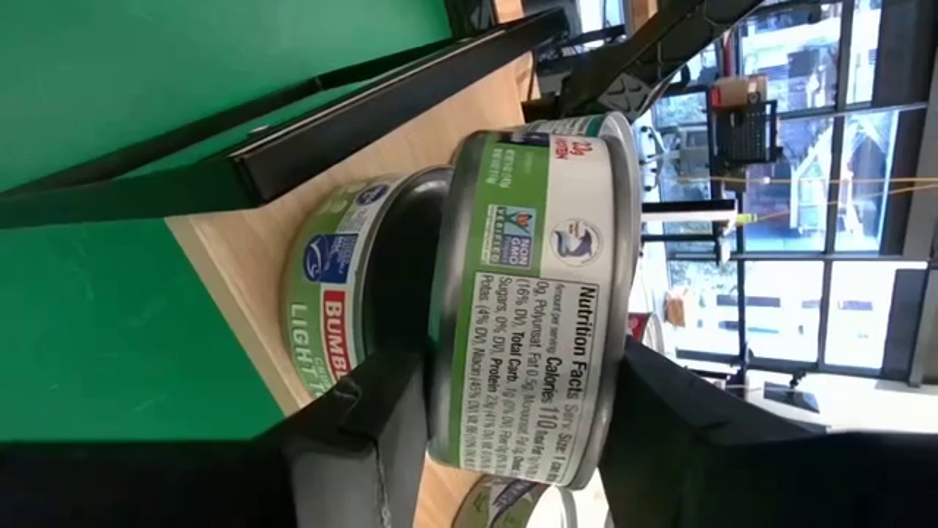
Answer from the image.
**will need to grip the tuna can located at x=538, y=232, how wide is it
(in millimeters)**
35 millimeters.

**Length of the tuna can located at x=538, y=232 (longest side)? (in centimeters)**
7.1 centimeters.

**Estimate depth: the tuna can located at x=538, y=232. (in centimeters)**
8.7 centimeters.

